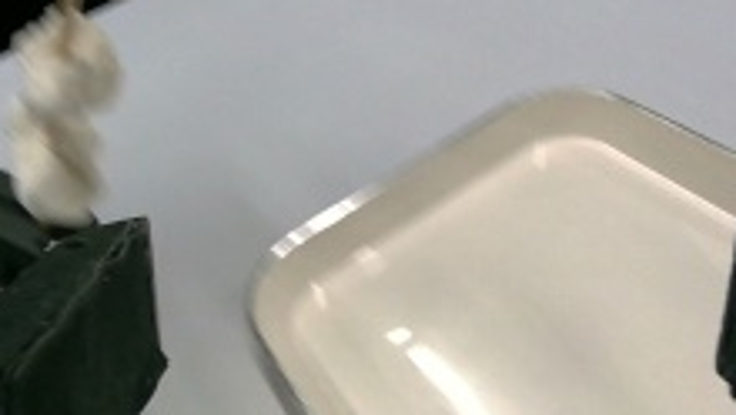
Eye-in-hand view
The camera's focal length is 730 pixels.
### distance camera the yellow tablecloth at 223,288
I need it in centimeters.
not in view

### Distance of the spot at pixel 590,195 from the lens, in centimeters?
24.7 centimeters

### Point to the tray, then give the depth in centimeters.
536,292, 22.4 centimeters

